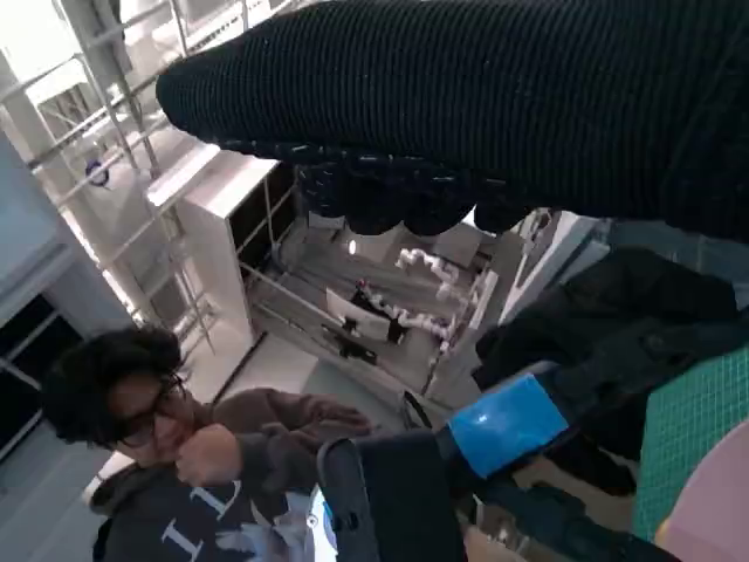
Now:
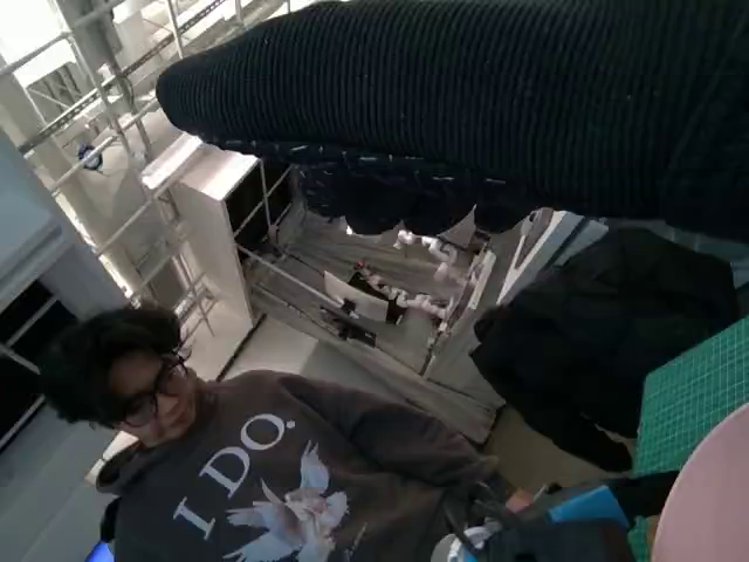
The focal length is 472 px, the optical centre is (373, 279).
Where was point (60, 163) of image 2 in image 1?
[67, 179]
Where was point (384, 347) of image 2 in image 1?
[385, 366]
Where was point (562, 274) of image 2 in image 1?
[563, 294]
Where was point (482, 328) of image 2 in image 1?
[484, 347]
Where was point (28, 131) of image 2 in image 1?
[37, 148]
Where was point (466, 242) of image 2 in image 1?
[468, 262]
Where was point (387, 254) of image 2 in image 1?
[389, 273]
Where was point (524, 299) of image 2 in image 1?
[526, 318]
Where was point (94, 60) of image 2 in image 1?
[104, 79]
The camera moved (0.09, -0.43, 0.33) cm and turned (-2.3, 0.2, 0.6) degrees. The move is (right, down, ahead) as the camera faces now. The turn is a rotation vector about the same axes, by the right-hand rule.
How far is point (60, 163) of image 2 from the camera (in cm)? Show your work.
Same point in image 1: (67, 179)
Lens distortion: small
Corrected for the turn = (67, 179) rotated by (2.3, -0.2, -0.6) degrees = (61, 162)
Disparity in x = 61 - 60 = 1 px, too small to triangulate
Estimated depth ≈ 253.2 cm
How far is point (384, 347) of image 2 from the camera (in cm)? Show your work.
Same point in image 1: (385, 366)
Lens distortion: small
Corrected for the turn = (385, 366) rotated by (2.3, -0.2, -0.6) degrees = (384, 346)
Disparity in y = 346 - 347 = -1 px, too small to triangulate
Estimated depth ≈ 506.6 cm
